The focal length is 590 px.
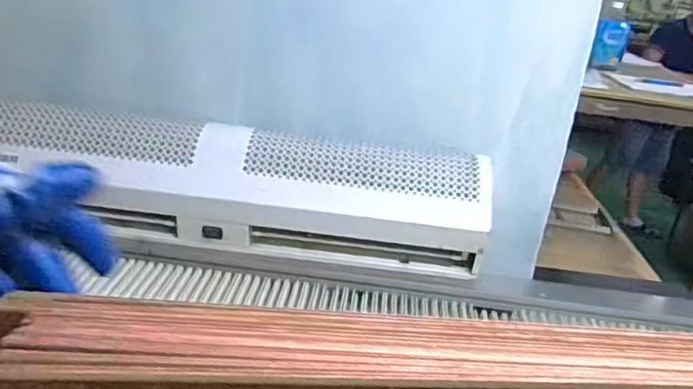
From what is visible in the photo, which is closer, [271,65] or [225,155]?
[225,155]

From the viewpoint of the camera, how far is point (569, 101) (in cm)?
104.2

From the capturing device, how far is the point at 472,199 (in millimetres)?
964

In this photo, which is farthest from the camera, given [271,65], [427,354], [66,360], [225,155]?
[271,65]

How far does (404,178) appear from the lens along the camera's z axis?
3.256ft

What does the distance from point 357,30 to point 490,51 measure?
23.7cm

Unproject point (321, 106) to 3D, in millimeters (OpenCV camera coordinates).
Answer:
(-46, -164, 1087)

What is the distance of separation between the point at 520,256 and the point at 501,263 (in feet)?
0.137

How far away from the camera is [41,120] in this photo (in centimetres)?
104.3

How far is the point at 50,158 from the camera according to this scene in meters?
0.952

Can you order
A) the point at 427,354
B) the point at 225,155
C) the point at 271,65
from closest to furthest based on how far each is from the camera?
1. the point at 427,354
2. the point at 225,155
3. the point at 271,65

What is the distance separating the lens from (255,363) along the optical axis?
25.9 centimetres

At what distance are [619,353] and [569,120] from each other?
83.9cm

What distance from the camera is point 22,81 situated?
1111 millimetres

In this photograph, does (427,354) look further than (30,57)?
No

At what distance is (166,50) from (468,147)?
1.919ft

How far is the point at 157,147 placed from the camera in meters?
1.019

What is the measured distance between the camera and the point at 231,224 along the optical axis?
39.02 inches

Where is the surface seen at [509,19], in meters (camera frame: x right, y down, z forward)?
(0.276, -0.296, 0.976)

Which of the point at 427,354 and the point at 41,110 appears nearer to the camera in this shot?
the point at 427,354

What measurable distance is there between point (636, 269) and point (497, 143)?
1.090 meters

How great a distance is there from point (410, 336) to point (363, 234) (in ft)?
2.285

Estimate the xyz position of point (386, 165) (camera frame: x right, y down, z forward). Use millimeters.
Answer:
(69, -49, 1002)
